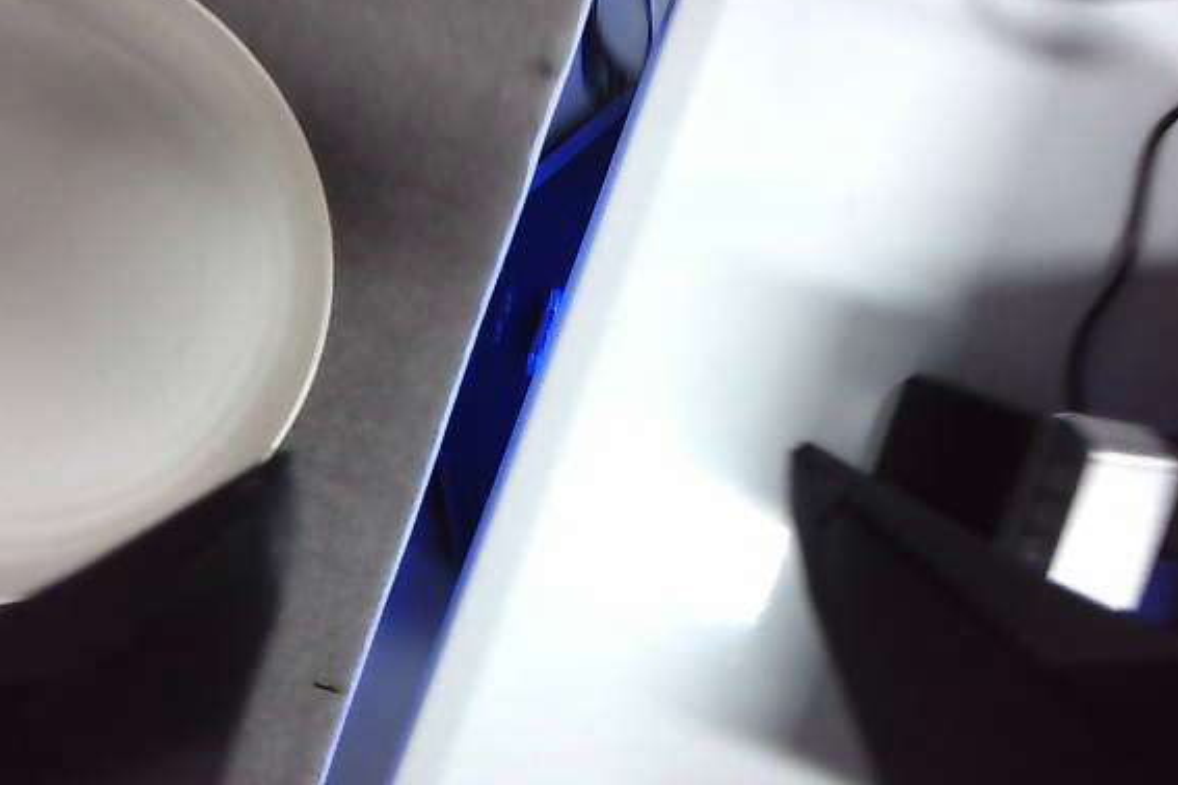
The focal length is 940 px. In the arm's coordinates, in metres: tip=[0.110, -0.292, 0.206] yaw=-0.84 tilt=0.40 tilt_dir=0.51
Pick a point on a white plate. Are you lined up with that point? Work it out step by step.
White plate: pixel (100, 266)
Going straight down, the gripper lands at: (497, 395)
Gap right in the picture ~ -0.125 m
Gap up in the picture ~ 0.043 m
Picture right, in the arm's axes = (cos(yaw), sin(yaw)) = (cos(-0.84), sin(-0.84)) = (0.667, -0.745)
Picture up, in the arm's axes = (-sin(yaw), cos(yaw)) = (0.745, 0.667)
Move = gap right * picture right + gap up * picture up = -0.125 * (0.667, -0.745) + 0.043 * (0.745, 0.667) = (-0.051, 0.122) m
Goal = tip + move = (0.110, -0.292) + (-0.051, 0.122) = (0.059, -0.170) m
Length of the move = sqrt((-0.051)**2 + 0.122**2) = 0.132 m
Lined up (within 0.02 m)? 0.132 >= 0.02, so no
